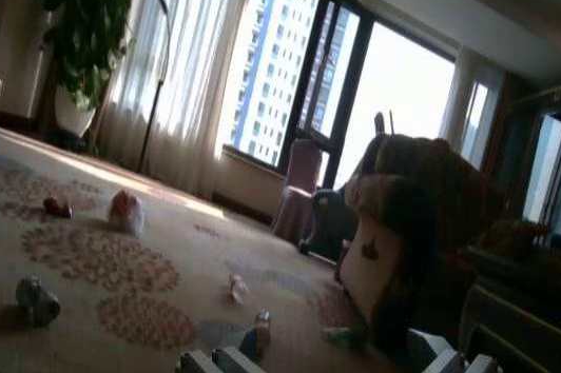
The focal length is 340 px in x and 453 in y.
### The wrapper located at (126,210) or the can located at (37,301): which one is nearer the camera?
Pretty sure it's the can.

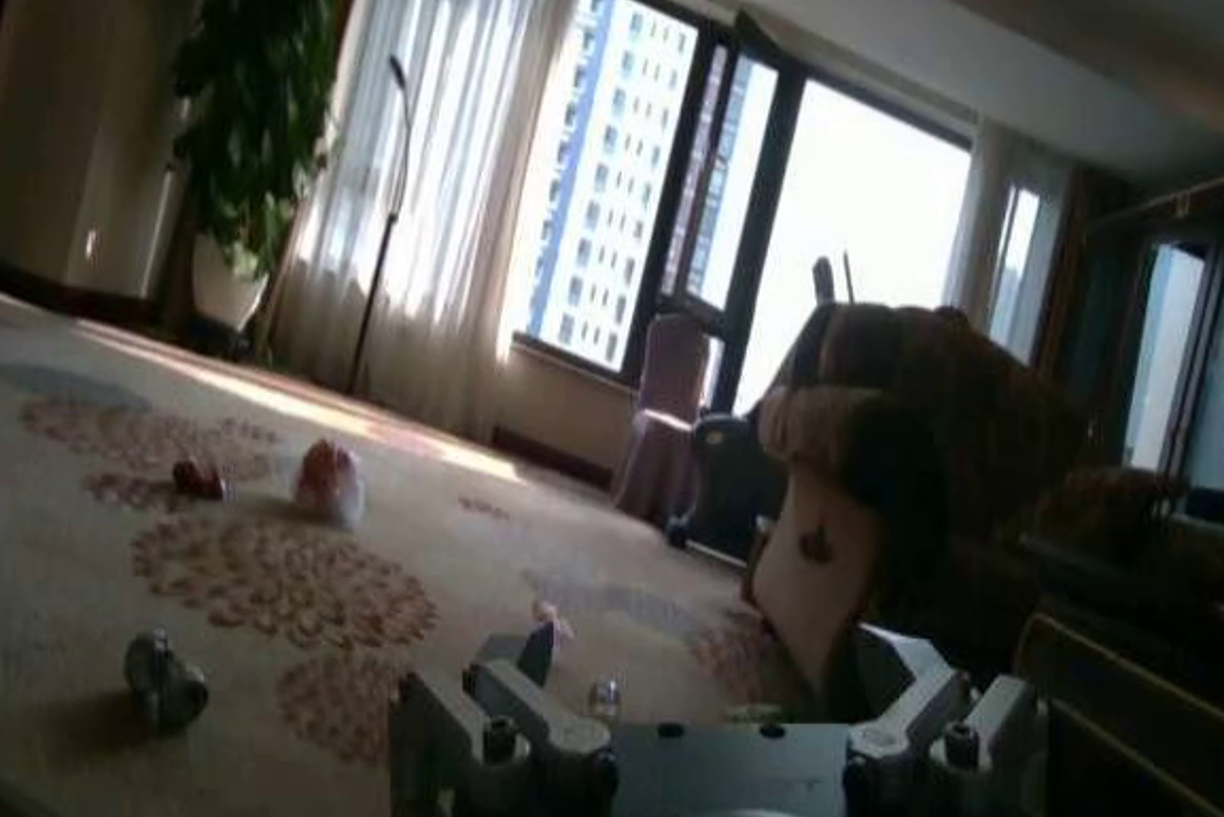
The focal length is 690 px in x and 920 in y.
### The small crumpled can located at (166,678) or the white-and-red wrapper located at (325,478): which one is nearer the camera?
Pretty sure it's the small crumpled can.

